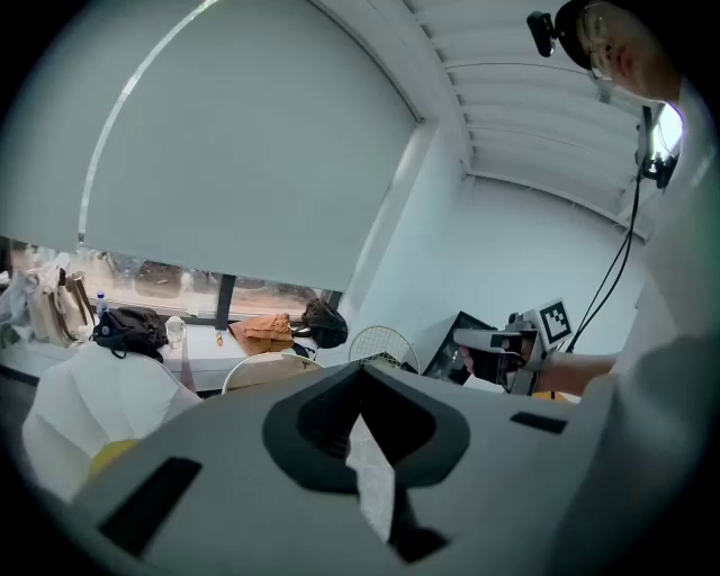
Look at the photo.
Q1. Quick one: depth of pixel <466, 207>? (Unit: m)
A1. Roughly 1.86m

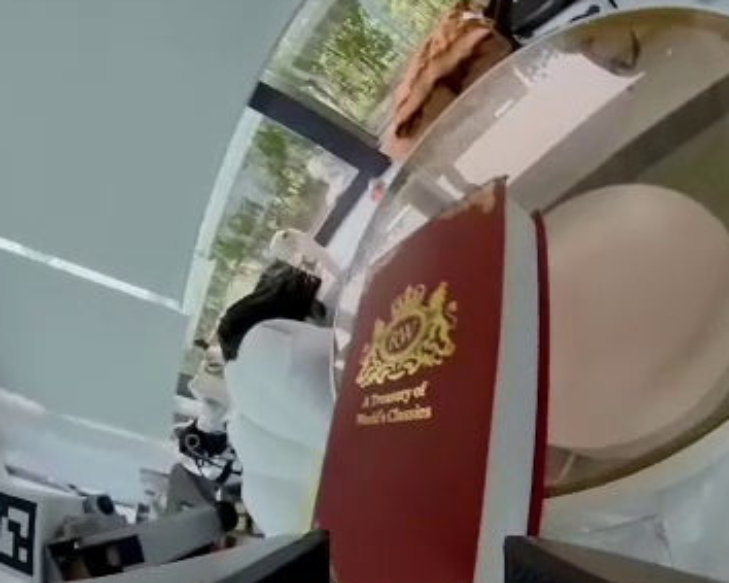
Q2. Quick one: depth of pixel <167, 178>? (Unit: m)
A2. Roughly 0.87m

